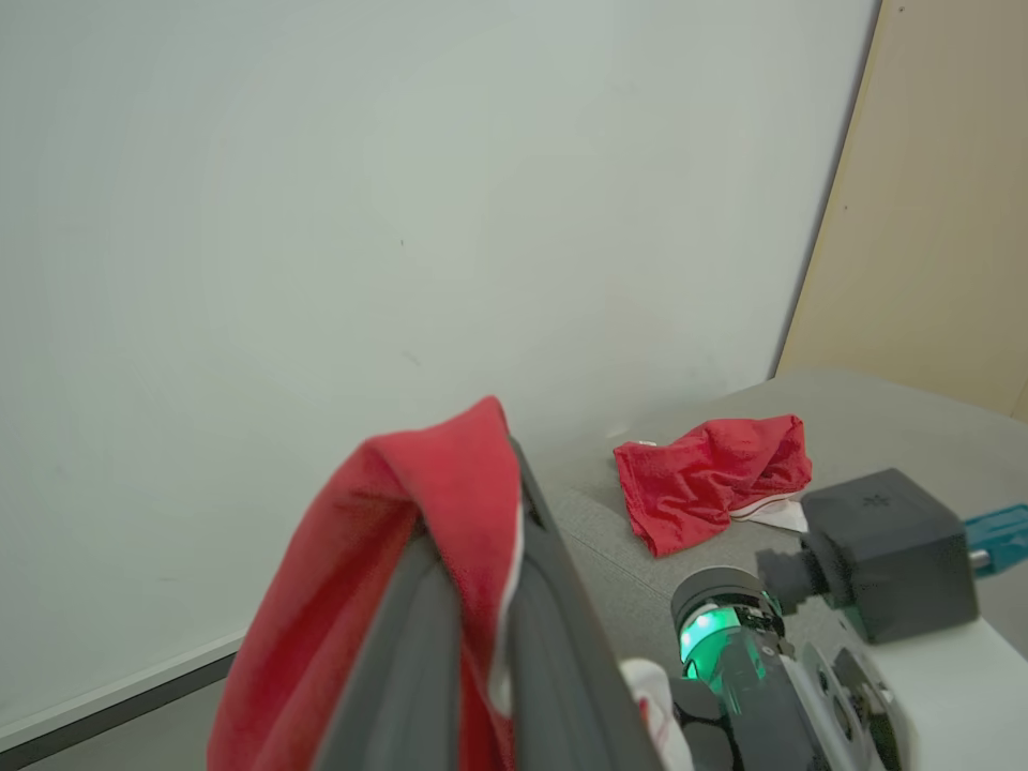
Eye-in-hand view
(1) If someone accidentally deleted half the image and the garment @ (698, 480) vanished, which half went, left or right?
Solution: right
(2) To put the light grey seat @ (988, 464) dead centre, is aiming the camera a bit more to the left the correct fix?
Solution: no
